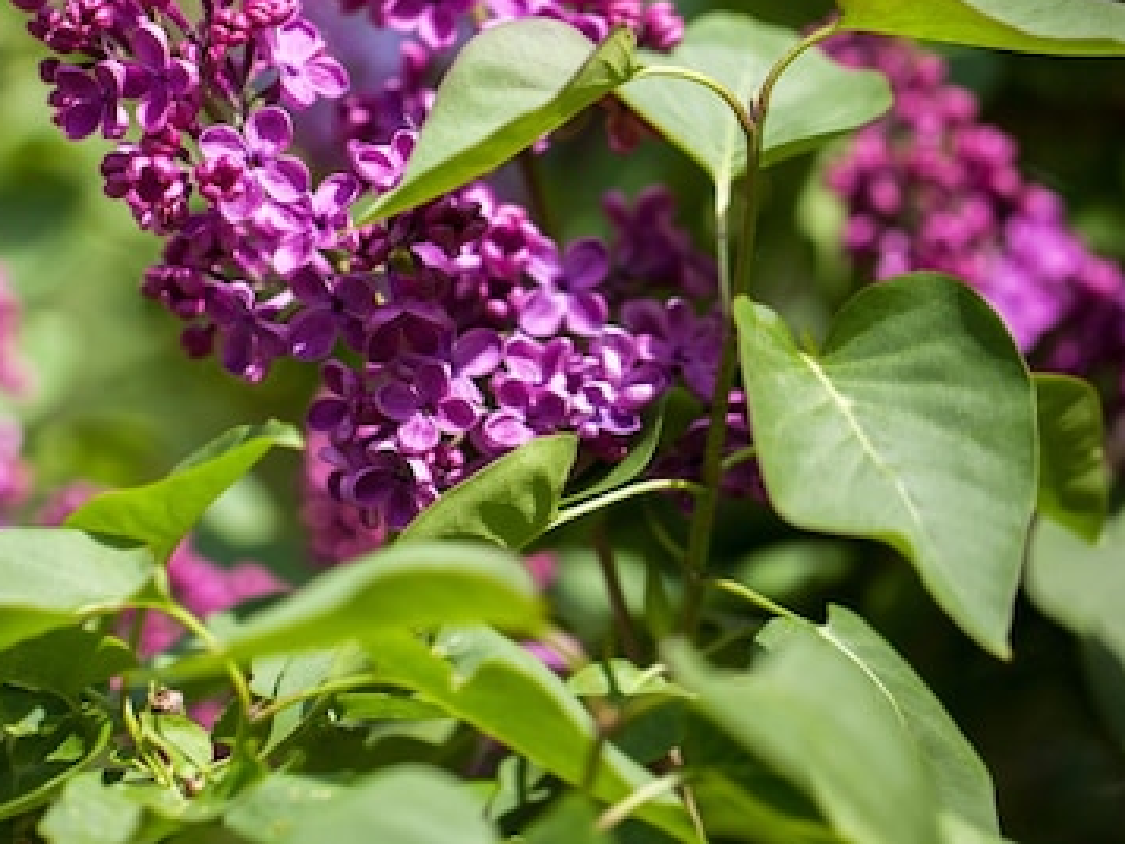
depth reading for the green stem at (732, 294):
53.8cm
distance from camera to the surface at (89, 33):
51.1cm
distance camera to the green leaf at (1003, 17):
48.2cm
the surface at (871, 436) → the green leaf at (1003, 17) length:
6.4cm
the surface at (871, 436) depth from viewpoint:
49.3cm
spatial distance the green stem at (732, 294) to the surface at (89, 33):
11.3cm
